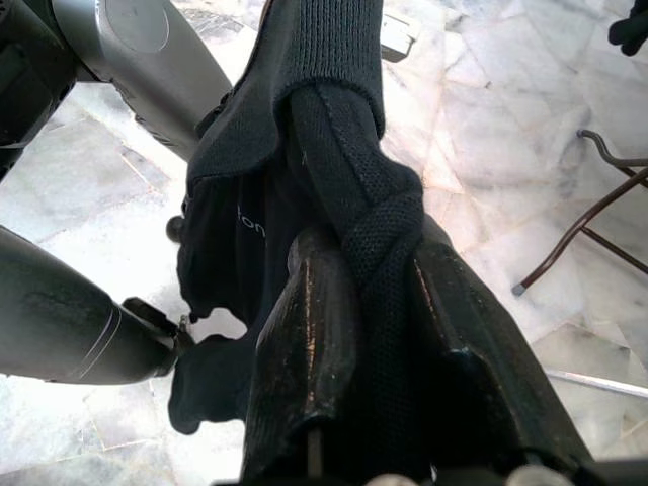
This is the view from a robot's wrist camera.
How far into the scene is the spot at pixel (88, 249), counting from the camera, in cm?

It's 86.1 cm away.

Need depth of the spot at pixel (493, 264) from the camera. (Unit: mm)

1058 mm from the camera.

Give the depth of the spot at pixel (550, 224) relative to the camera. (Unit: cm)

Estimated at 113.5 cm.

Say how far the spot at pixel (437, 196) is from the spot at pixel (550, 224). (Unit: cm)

That's roughly 34.0 cm.

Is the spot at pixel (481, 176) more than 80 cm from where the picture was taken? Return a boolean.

True

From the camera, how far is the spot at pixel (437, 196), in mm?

It's about 1084 mm away.

